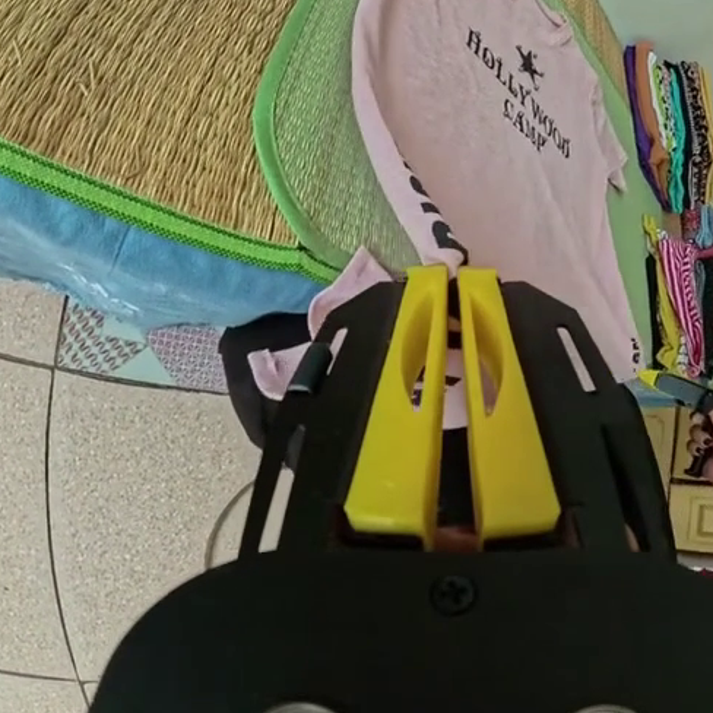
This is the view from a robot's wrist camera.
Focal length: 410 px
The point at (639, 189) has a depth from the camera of 90 cm.
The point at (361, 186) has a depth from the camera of 32 cm.
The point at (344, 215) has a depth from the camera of 31 cm.
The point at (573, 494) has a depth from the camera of 6 cm.
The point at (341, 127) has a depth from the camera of 31 cm.
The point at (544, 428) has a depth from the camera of 7 cm.
